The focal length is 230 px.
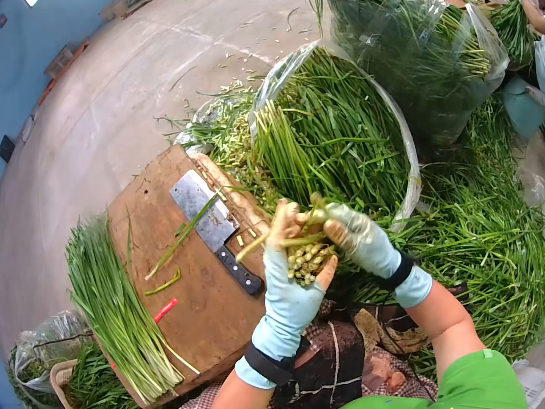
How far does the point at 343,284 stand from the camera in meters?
0.546

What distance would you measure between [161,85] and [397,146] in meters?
1.355

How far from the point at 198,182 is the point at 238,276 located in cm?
20.2

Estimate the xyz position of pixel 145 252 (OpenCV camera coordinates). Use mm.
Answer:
(-270, 99, 431)

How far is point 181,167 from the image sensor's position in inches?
18.59

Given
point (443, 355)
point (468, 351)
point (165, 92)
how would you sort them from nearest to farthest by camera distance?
1. point (468, 351)
2. point (443, 355)
3. point (165, 92)

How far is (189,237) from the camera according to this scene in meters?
0.416

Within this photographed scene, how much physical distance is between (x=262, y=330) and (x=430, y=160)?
2.621ft

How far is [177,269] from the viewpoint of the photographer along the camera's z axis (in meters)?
0.403

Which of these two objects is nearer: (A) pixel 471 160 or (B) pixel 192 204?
(B) pixel 192 204

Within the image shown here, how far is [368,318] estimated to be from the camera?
1.467 ft

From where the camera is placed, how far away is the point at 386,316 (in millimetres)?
480

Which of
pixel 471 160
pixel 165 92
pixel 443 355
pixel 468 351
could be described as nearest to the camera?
pixel 468 351

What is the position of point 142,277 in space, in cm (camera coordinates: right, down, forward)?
(-27.3, 15.0, 41.3)

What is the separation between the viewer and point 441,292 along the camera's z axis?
253 mm

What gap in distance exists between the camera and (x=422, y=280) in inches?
10.28

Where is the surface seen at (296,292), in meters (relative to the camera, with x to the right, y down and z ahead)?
(0.025, 0.094, 0.235)

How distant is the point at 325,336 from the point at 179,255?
0.978 ft

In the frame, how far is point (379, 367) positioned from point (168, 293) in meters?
0.413

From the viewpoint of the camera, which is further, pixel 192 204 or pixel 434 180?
pixel 434 180

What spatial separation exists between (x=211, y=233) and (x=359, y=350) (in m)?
0.319

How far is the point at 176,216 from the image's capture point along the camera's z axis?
439 mm
